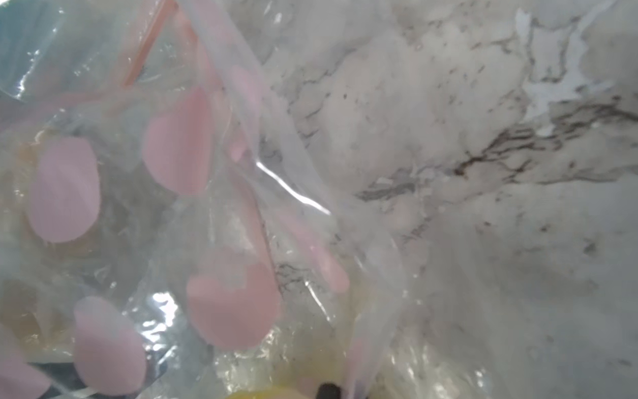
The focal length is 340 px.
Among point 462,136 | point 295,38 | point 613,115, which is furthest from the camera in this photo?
point 295,38

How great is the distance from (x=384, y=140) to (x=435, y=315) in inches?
2.21

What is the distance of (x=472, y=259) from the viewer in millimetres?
99

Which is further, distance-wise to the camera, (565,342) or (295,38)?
(295,38)

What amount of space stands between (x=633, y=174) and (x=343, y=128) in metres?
0.082

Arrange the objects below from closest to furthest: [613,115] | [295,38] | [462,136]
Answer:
[613,115]
[462,136]
[295,38]

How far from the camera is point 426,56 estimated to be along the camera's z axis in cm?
10.5

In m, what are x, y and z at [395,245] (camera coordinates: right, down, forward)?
(0.026, 0.015, 0.115)

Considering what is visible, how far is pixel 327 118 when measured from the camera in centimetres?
13.0

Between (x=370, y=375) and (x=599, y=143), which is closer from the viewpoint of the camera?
(x=599, y=143)

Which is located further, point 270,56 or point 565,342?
point 270,56

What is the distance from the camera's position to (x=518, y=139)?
0.091 m

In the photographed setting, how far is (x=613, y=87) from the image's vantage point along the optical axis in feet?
0.256

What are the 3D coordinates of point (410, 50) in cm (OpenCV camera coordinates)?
(2.9, -4.4, 10.9)

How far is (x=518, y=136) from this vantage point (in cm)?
9.1

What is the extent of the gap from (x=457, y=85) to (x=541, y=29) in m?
0.023

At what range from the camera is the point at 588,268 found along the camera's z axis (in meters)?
0.082

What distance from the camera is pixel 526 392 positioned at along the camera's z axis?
9.2 centimetres

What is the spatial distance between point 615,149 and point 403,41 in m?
0.064

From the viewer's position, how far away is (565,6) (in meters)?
0.083

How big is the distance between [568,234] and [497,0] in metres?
0.061

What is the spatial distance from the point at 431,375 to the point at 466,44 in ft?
0.314

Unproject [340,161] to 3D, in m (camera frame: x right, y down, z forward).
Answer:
(0.008, -0.013, 0.127)
